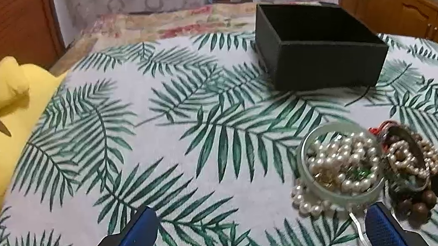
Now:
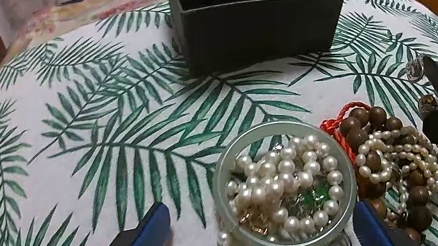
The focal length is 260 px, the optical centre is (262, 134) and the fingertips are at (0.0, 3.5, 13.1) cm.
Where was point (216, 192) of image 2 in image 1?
[299, 159]
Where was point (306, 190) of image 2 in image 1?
[355, 167]
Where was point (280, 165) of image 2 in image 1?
[341, 148]
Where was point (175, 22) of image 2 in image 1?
[262, 49]
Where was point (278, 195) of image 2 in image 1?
[340, 164]
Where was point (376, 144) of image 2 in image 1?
[403, 145]
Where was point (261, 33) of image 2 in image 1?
[329, 67]
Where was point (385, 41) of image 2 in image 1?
[418, 84]
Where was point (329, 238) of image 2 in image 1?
[367, 198]
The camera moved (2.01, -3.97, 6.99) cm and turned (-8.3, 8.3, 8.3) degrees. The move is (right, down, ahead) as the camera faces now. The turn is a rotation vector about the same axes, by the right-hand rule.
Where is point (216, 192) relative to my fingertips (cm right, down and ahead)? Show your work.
Same point in image 1: (299, 159)
Lens distortion: small
Corrected for the turn = (299, 159) rotated by (8.3, -8.3, -8.3) degrees = (262, 118)
Parallax in y = 118 - 192 = -74 px
Pixels from centre = 118 - 134 = -16 px
Depth = (focal length * move down - pixels from centre * move ahead) / parallax = (260 * (-3.97) - (-16) * 6.99) / (-74) = (-1032.2 - (-111.84)) / (-74) = -920.36 / (-74) = 12.4 cm
Right of the camera: about -2.3 cm
Down from the camera: about 2.9 cm
Offset = (right, down, depth) - fingertips = (-2.3, 2.9, 12.4) - (0.0, 3.5, 13.1) = (-2.3, -0.6, -0.7) cm
Would closing now pinch that exact spot? maybe
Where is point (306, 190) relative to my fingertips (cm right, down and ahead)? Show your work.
Same point in image 1: (355, 167)
Lens distortion: small
Corrected for the turn = (355, 167) rotated by (8.3, -8.3, -8.3) degrees = (315, 118)
Parallax in y = 118 - 190 = -72 px
Pixels from centre = 118 - 134 = -16 px
Depth = (focal length * move down - pixels from centre * move ahead) / parallax = (260 * (-3.97) - (-16) * 6.99) / (-72) = (-1032.2 - (-111.84)) / (-72) = -920.36 / (-72) = 12.8 cm
Right of the camera = (x - centre x) * depth / focal length = (306 - 262) * 12.8 / 260 = 2.2 cm
Down from the camera = (y - centre y) * depth / focal length = (190 - 134) * 12.8 / 260 = 2.8 cm
Offset = (right, down, depth) - fingertips = (2.2, 2.8, 12.8) - (0.0, 3.5, 13.1) = (2.2, -0.7, -0.3) cm
Would closing now pinch that exact spot? maybe
